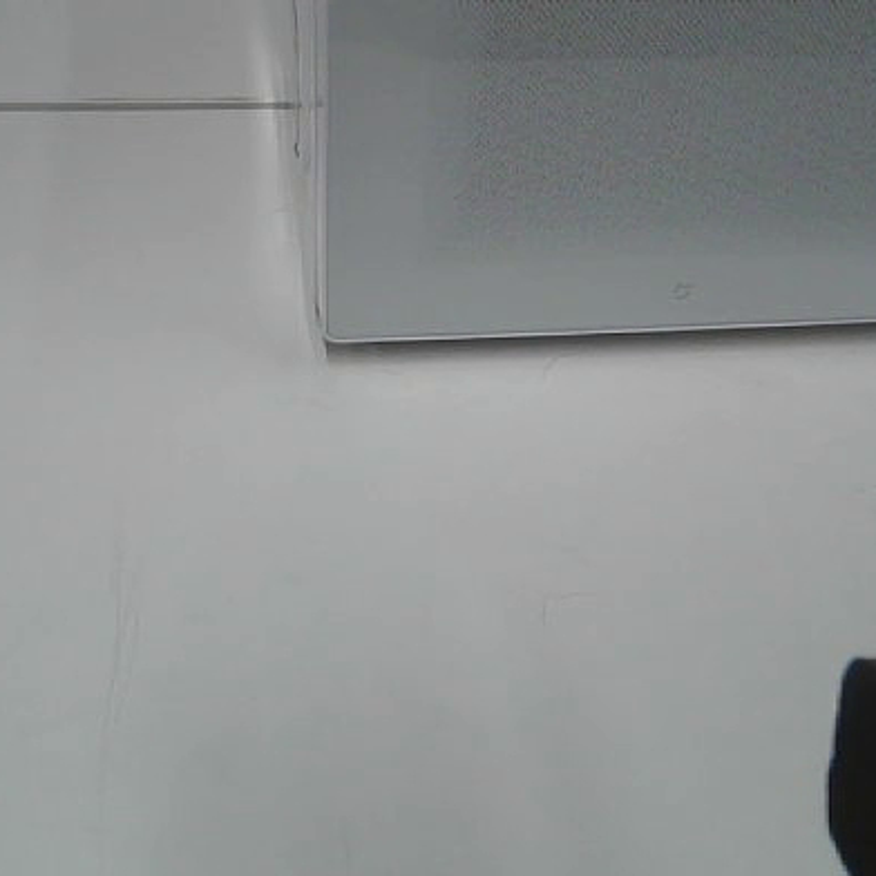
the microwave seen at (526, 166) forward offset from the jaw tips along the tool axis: 38 centimeters
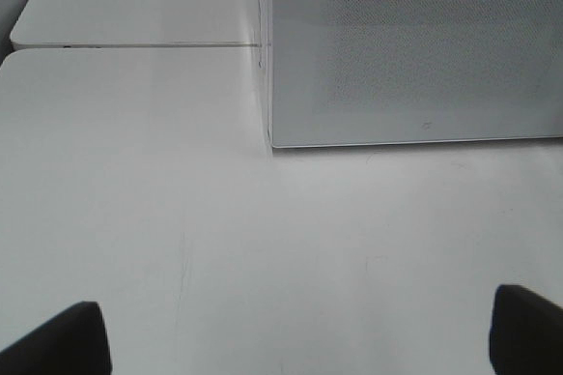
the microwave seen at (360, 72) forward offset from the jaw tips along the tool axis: 39 centimeters
